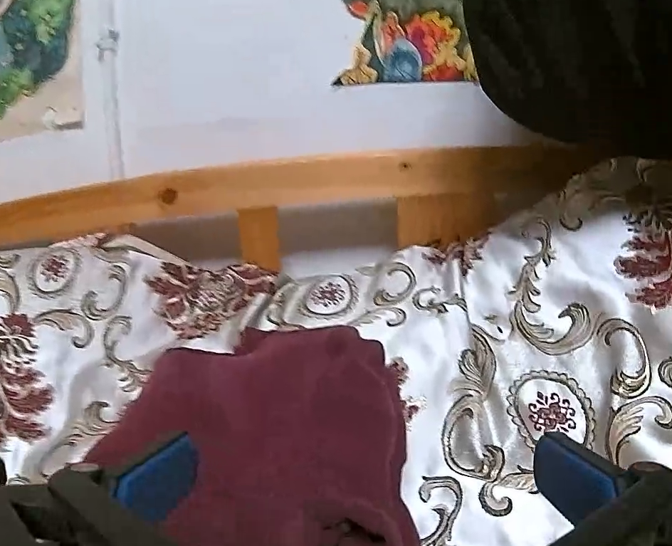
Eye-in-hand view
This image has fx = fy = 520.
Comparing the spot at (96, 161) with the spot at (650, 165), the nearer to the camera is the spot at (650, 165).
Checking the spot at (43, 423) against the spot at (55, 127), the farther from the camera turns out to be the spot at (55, 127).
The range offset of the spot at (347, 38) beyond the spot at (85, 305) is 0.088m.
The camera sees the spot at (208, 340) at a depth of 0.526m.
